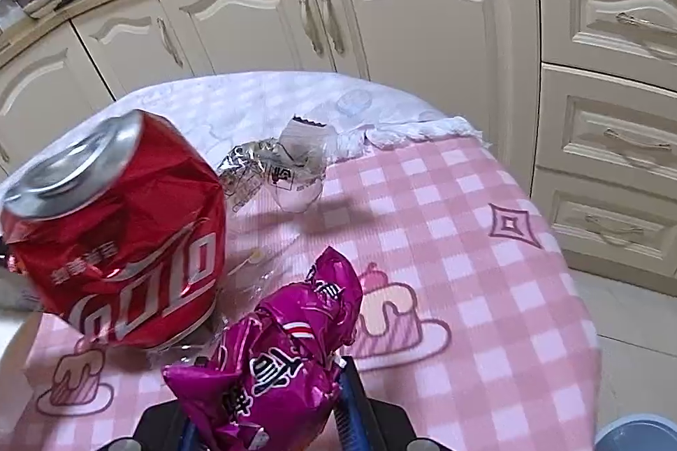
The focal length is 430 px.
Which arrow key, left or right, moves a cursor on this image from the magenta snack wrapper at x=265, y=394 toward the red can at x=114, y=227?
Left.
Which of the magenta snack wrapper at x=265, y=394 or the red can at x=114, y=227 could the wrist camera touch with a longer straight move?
The red can.
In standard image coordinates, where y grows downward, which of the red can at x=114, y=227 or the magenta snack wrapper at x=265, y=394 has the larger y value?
The magenta snack wrapper.
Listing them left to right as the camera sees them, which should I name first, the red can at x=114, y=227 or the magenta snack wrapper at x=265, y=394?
The red can.
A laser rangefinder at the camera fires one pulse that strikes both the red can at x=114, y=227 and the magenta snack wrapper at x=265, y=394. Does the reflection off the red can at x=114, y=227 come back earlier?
No.
